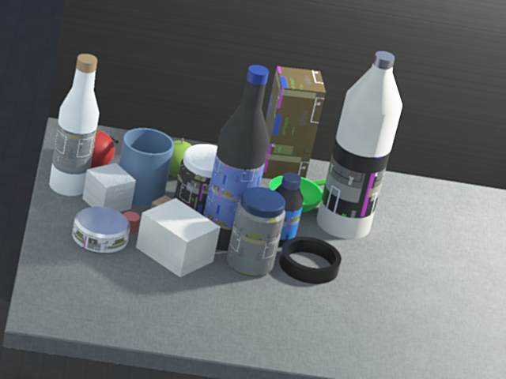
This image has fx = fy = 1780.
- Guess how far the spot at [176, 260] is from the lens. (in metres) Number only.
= 2.67
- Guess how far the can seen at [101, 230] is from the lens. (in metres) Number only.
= 2.68
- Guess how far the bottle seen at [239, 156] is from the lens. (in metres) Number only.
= 2.67
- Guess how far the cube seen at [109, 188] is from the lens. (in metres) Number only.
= 2.75
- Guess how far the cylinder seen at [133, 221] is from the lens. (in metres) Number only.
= 2.74
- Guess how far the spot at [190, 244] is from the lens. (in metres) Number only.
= 2.65
